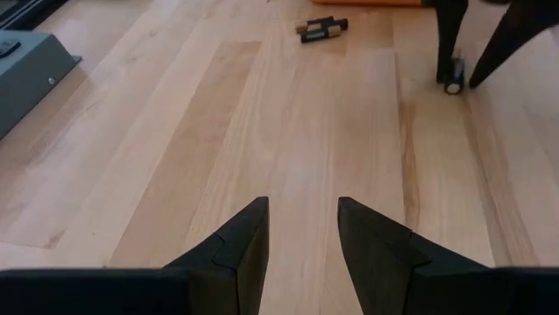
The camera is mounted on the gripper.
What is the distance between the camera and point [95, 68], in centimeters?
33.3

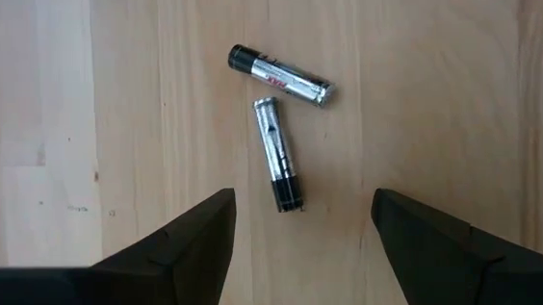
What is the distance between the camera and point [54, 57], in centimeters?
18.1

